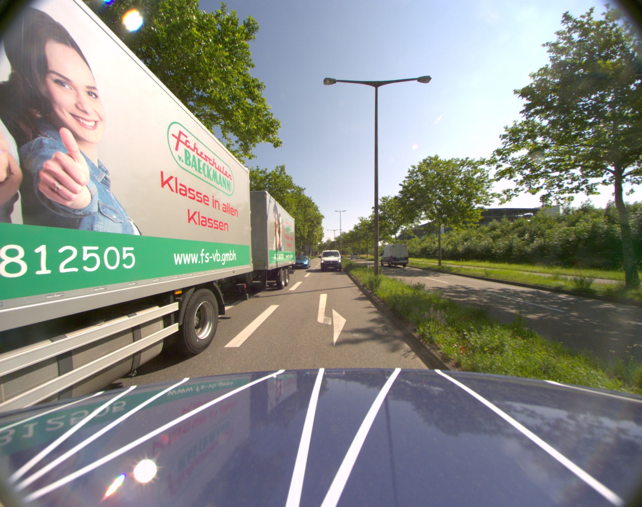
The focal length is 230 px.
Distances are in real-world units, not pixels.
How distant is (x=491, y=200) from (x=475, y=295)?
54.1 ft

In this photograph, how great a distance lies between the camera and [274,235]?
334 inches

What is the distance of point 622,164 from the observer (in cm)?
867

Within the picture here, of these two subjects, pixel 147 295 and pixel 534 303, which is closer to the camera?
pixel 147 295

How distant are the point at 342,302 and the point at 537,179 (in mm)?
12046

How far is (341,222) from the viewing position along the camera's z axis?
45449 millimetres

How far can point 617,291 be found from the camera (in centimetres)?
834

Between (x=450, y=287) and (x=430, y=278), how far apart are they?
3.89 meters

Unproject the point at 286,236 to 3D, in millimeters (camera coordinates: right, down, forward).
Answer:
(-1739, -958, 10884)

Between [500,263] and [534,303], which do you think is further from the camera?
[500,263]

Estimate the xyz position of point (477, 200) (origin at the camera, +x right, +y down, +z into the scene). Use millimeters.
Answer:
(15075, -5373, 21877)

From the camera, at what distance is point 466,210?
2045cm

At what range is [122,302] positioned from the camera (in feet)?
7.41

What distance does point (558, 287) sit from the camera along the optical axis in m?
9.82

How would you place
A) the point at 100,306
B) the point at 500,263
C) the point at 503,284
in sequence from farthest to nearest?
the point at 500,263, the point at 503,284, the point at 100,306

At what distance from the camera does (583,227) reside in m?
19.7

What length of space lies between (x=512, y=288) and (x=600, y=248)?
15351 millimetres

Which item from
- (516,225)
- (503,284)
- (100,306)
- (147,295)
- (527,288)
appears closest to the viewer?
(100,306)

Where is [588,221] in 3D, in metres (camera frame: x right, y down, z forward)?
(25.25, -3.26, 21.40)

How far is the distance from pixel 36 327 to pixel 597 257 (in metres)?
30.1

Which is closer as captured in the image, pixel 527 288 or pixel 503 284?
pixel 527 288

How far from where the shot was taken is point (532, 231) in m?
28.1

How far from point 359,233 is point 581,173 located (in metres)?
60.0
